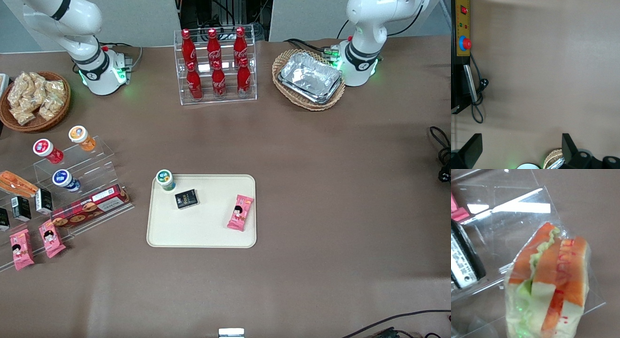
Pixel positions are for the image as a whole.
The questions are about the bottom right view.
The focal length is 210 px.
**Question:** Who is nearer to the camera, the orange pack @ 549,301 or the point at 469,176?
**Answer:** orange pack @ 549,301

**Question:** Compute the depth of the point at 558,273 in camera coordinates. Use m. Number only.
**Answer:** 0.15

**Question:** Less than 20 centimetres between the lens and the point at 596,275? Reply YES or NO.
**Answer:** NO

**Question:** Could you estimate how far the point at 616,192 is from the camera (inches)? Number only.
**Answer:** 15

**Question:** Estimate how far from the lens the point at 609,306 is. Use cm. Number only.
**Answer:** 37

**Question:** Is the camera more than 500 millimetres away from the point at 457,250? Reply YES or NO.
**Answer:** NO

